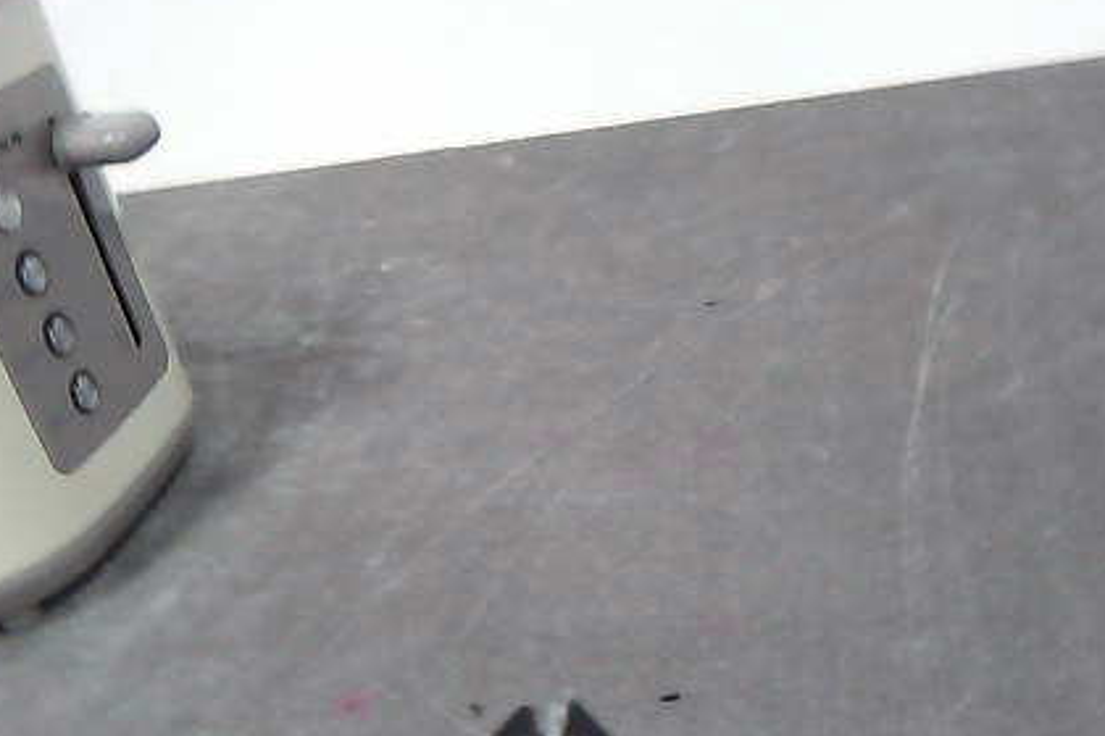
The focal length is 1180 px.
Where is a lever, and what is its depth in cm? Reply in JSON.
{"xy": [88, 140], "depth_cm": 37.1}
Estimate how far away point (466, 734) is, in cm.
31.2
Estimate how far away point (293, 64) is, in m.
0.748
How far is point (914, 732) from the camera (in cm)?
28.4
